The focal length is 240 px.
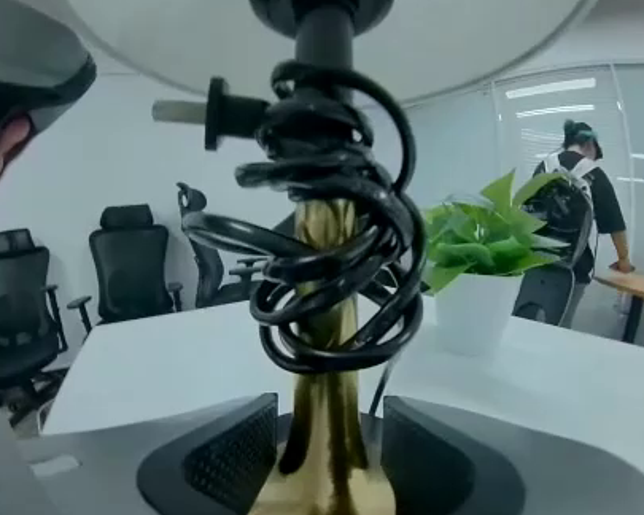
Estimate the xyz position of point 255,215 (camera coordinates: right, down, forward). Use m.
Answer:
(-0.536, -0.342, 1.907)

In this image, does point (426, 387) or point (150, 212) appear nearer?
point (426, 387)

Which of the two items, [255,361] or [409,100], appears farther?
[409,100]

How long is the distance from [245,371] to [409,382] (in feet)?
0.51

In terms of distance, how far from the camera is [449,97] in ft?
6.40

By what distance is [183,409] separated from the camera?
6.04 inches

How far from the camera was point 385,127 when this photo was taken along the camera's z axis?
252.5 centimetres

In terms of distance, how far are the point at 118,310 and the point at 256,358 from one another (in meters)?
1.58

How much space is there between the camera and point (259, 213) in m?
1.93

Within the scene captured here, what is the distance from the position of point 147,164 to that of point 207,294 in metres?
1.01

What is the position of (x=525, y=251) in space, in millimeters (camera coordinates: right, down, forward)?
(201, -10, 193)

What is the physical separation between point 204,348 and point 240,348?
0.05 metres

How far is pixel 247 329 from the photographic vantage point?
31.4 cm

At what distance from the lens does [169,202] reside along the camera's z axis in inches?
60.30

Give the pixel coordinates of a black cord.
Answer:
[304,121]

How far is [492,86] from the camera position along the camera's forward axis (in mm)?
1601

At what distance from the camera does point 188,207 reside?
51.28 inches
